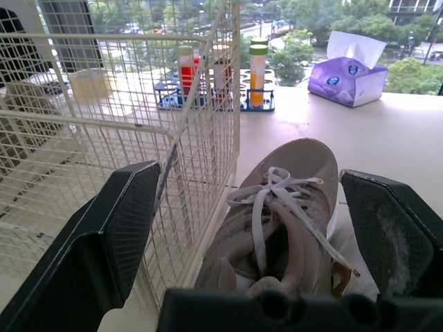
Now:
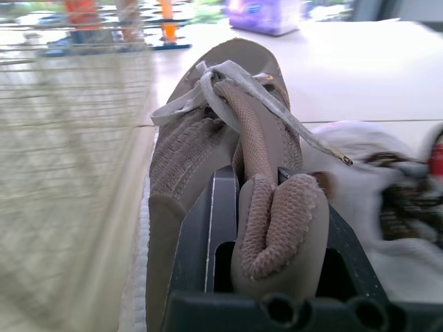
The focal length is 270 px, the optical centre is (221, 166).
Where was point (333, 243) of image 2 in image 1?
on the gripper
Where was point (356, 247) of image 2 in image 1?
on the gripper
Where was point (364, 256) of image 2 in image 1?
on the gripper
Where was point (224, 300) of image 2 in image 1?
on the gripper
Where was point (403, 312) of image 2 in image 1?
on the gripper
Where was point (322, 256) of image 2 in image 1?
on the gripper
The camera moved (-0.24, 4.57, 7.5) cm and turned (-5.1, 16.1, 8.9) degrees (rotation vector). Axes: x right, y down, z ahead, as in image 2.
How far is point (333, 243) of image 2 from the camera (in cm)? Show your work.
Match in image 1: it moves with the camera, so can't triangulate
Estimated depth ~ 6.3 cm
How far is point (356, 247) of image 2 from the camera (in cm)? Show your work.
Match in image 1: it moves with the camera, so can't triangulate
Estimated depth ~ 6.3 cm
